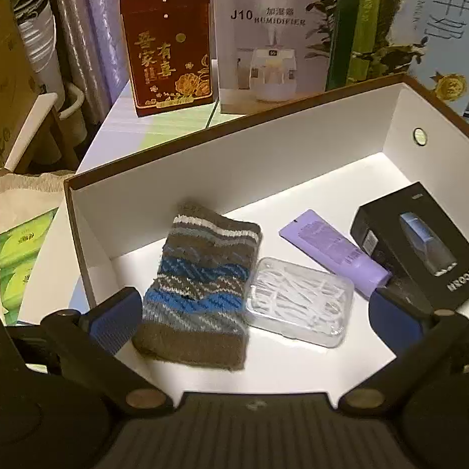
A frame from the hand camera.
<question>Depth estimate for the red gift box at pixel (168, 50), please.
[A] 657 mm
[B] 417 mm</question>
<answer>B</answer>
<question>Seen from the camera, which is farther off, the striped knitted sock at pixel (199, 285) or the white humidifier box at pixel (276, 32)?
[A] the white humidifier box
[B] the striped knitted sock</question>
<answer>A</answer>
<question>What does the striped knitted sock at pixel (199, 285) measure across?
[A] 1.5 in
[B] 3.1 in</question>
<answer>B</answer>
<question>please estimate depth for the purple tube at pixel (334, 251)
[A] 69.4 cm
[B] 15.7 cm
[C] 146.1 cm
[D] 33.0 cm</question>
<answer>D</answer>
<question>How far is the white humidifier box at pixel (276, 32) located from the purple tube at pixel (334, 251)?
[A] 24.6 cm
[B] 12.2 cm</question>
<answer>A</answer>
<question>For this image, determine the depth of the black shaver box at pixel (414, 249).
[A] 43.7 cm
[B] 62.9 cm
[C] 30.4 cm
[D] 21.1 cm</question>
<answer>C</answer>
